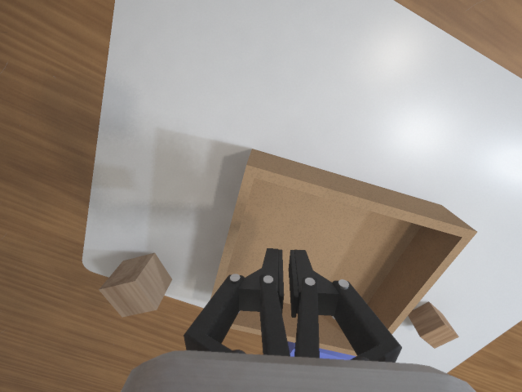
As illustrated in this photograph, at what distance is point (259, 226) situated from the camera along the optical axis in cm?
20.5

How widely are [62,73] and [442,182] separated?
0.285m

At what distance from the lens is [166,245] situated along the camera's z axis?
0.731ft

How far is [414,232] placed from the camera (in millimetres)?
199

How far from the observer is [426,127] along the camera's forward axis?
0.539 feet

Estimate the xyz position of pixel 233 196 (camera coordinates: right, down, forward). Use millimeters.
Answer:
(-22, 0, 196)

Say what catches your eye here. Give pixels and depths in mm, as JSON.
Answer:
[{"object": "tray", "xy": [339, 240], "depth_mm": 206}, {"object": "cube", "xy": [137, 285], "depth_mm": 198}, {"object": "block", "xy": [432, 325], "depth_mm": 221}]

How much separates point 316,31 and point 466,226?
0.163m

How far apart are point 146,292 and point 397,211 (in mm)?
206

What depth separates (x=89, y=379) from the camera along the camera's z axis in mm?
332

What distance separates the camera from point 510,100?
0.506ft

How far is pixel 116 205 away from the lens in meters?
0.207

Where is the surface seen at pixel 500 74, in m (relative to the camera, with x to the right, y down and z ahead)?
(0.153, -0.077, 0.148)

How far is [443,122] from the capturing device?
0.533 feet

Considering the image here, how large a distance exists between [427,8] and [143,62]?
0.580 feet
